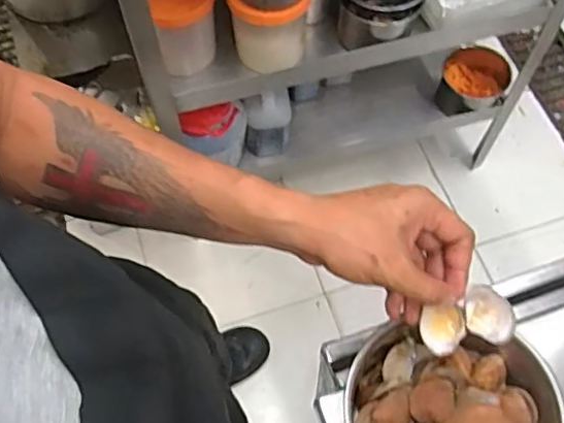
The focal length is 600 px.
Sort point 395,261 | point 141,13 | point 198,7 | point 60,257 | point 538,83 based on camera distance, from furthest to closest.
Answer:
point 538,83 > point 198,7 > point 141,13 > point 395,261 > point 60,257

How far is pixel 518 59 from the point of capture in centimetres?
194.9

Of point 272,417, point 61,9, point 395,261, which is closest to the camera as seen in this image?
point 395,261

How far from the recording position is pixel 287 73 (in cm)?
107.6

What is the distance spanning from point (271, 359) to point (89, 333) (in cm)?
120.7

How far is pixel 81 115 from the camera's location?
40.6cm

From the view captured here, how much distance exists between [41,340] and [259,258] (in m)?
1.231

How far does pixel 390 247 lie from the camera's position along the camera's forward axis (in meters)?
0.391

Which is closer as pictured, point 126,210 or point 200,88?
point 126,210

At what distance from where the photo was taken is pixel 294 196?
1.310ft

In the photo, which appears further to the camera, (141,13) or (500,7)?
(500,7)

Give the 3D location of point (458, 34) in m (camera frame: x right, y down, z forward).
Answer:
(0.334, -0.335, 1.133)

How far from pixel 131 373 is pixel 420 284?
0.670ft

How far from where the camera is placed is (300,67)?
1081 millimetres

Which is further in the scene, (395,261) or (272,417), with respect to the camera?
(272,417)

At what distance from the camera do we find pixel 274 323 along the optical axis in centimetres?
146.7

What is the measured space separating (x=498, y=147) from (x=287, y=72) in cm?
91.6

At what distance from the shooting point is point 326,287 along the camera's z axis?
4.833 ft

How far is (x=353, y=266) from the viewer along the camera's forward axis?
397 millimetres

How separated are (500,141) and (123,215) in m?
1.529

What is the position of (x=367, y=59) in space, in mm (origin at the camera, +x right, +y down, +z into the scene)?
(159, -282, 1107)

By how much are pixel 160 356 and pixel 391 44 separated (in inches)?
36.83

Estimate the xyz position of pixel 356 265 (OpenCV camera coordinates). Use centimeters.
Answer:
(4.9, 3.6, 39.5)
